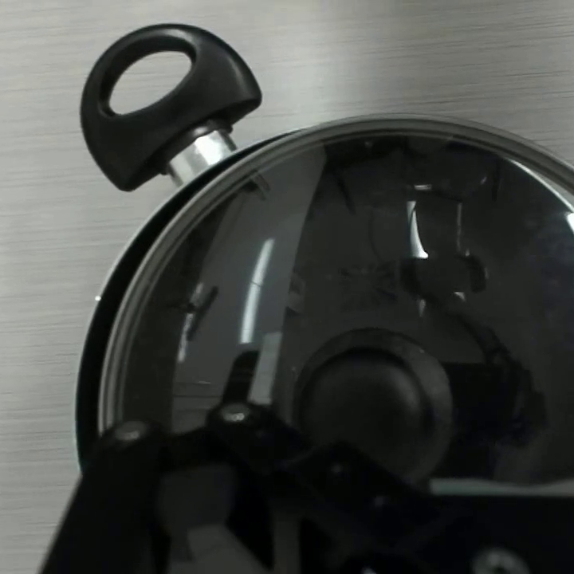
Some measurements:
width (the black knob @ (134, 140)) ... 7.9 centimeters
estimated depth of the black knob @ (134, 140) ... 26.7 centimeters
